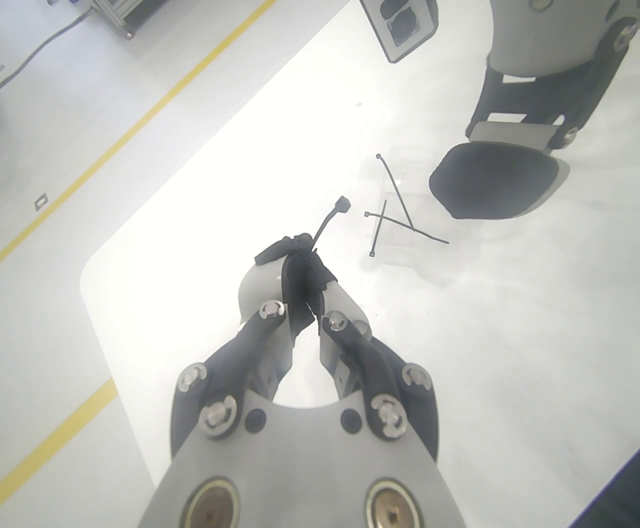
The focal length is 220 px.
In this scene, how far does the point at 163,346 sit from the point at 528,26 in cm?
41.8

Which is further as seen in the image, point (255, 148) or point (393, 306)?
point (255, 148)

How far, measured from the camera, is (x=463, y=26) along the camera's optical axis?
323mm

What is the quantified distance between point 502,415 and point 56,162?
9.749 feet

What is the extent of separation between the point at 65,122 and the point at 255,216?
2902mm

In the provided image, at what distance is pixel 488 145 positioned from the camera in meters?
0.124

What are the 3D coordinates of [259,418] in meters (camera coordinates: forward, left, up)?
(0.062, 0.013, -0.043)

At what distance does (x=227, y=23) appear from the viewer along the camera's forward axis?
5.573ft

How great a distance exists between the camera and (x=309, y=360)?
249 millimetres

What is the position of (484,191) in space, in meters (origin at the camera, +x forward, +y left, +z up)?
(0.125, -0.099, 0.040)

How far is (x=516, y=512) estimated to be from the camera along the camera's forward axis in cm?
17.3

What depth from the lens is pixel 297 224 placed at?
305mm

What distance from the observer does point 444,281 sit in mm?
234

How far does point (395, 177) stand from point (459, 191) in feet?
0.534

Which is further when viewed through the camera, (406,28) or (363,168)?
(363,168)

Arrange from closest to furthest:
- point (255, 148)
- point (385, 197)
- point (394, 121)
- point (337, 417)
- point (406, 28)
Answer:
point (337, 417), point (406, 28), point (385, 197), point (394, 121), point (255, 148)

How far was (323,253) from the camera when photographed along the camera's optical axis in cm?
28.1

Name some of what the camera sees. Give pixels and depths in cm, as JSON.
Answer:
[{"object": "white table", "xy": [199, 199], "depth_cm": 37.1}]
